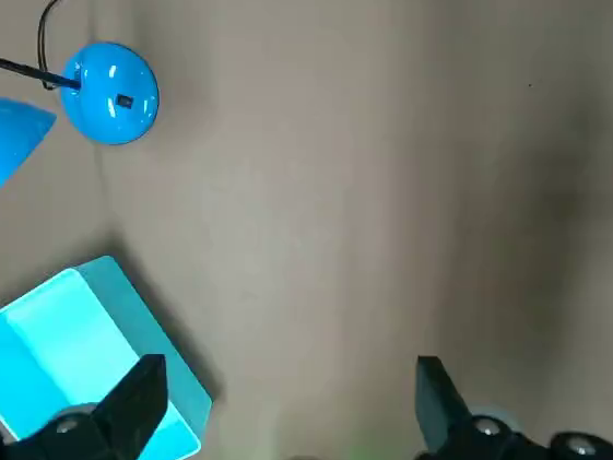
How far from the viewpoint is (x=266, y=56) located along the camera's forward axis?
1.950 ft

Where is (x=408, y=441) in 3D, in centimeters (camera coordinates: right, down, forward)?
(17.2, 35.9, 71.5)

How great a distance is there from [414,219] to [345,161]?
13.5cm

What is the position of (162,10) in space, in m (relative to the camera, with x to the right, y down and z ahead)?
(-0.202, -0.308, 0.590)

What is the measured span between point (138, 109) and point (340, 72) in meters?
0.293

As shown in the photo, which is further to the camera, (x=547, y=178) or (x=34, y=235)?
(x=34, y=235)

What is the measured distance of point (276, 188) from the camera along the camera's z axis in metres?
0.635

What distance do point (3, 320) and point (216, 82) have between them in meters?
0.529

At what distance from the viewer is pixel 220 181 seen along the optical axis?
2.095ft

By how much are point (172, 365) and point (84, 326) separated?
0.170m

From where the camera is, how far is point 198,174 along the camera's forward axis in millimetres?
638

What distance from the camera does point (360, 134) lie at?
61.0 centimetres

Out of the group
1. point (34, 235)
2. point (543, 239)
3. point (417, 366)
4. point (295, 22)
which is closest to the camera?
point (417, 366)

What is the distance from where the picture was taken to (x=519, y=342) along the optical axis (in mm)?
663

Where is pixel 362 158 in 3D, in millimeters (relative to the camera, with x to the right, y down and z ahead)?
(82, -104, 617)

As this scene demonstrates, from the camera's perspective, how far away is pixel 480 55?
57.5cm

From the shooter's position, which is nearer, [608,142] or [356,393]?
[608,142]

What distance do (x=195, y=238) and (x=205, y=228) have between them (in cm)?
2.4

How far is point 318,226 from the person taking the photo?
25.33 inches

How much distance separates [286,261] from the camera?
2.162ft

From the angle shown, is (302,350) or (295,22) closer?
(295,22)

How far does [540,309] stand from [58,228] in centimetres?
76.5

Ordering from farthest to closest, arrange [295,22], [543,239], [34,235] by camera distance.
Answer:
[34,235]
[543,239]
[295,22]
